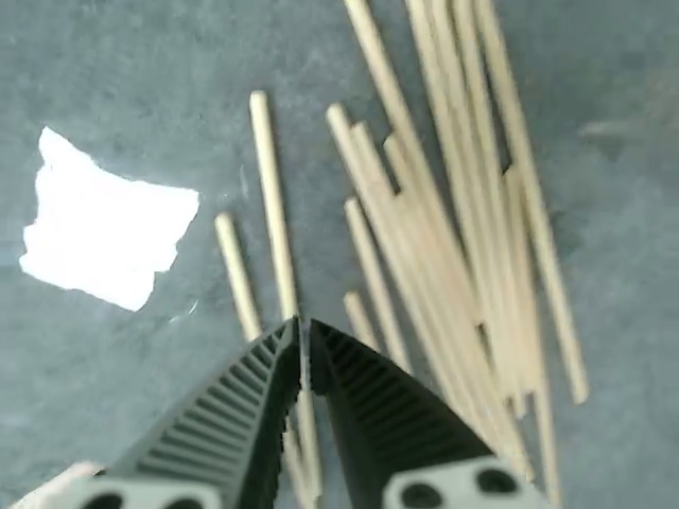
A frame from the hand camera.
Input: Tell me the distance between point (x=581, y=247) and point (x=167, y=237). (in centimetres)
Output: 17.2 cm
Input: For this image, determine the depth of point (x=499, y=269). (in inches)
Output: 8.0 in
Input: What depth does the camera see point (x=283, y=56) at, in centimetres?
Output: 17.1 cm
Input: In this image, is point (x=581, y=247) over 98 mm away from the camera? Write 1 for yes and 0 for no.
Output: 1
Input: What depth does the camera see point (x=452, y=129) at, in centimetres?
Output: 18.0 cm
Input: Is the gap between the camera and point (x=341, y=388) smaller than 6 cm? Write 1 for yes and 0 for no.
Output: 0
